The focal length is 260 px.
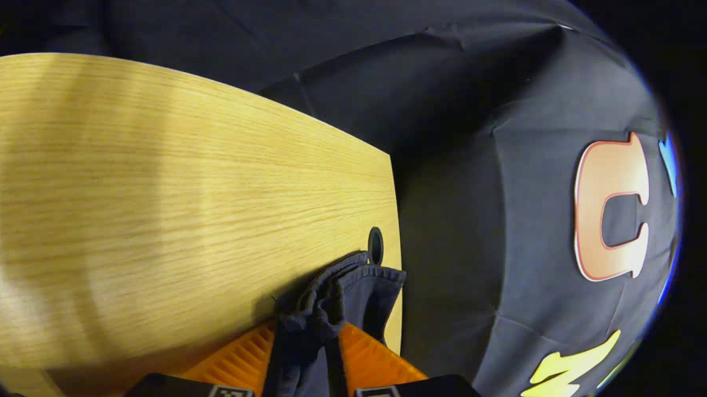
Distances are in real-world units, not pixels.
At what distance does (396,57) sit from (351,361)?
1.603ft

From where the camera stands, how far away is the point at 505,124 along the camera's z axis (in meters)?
0.337

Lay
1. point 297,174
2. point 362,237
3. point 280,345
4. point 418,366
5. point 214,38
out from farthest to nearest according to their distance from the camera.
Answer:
1. point 418,366
2. point 214,38
3. point 362,237
4. point 297,174
5. point 280,345

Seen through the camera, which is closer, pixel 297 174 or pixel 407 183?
pixel 297 174

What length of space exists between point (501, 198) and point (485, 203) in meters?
0.028

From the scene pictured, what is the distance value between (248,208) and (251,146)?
4.2cm

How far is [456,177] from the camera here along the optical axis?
1.231ft

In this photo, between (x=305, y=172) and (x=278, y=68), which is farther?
(x=278, y=68)

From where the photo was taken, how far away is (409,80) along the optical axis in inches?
16.22

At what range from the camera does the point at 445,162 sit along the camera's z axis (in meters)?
0.386

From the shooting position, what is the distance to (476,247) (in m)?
0.355

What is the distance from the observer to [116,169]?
63 millimetres

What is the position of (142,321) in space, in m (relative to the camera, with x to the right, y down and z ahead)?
(-0.079, 0.052, 0.060)

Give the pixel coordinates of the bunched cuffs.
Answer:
[361, 287]

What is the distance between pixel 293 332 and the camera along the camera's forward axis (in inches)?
4.44

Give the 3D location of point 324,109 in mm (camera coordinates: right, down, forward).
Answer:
(-53, -205, 483)

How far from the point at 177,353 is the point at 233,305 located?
4.1 centimetres

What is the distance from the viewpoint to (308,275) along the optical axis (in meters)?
0.168
